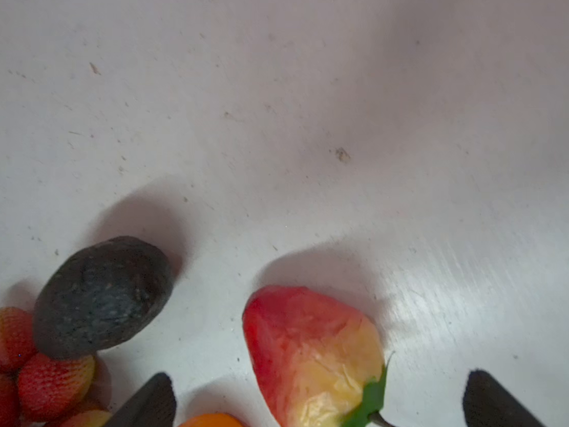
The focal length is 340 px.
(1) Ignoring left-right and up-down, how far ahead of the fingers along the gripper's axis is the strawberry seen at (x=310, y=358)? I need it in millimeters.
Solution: 34 mm
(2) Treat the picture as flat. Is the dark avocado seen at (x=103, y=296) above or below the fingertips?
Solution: above
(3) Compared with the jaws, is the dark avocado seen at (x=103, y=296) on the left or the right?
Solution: left
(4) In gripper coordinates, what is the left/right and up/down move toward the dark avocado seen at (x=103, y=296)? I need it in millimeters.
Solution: 96 mm to the left; 24 mm down
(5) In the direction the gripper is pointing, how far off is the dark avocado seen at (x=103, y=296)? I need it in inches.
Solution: 2.5 in
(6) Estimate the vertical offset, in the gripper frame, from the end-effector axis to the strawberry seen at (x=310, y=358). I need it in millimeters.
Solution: 29 mm down
